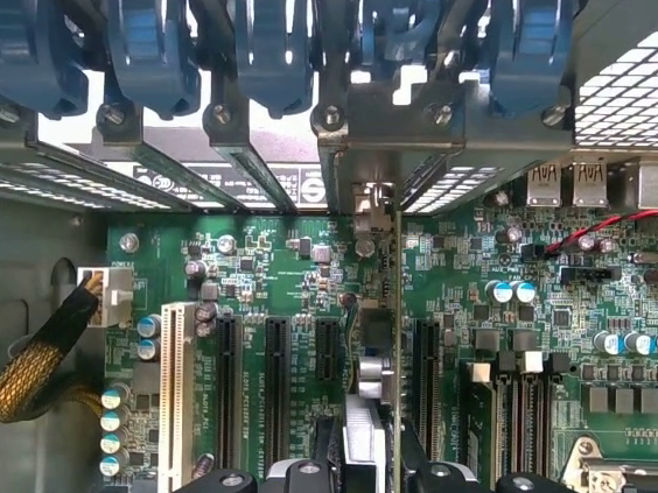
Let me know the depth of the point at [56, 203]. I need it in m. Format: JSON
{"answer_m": 0.161}
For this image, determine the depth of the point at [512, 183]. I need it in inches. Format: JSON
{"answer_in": 7.3}
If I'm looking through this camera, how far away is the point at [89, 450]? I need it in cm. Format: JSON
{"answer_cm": 19.1}
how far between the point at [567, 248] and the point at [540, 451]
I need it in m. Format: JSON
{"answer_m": 0.084}
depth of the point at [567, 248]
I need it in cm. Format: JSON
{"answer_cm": 18.9}
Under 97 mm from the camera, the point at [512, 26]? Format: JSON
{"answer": true}
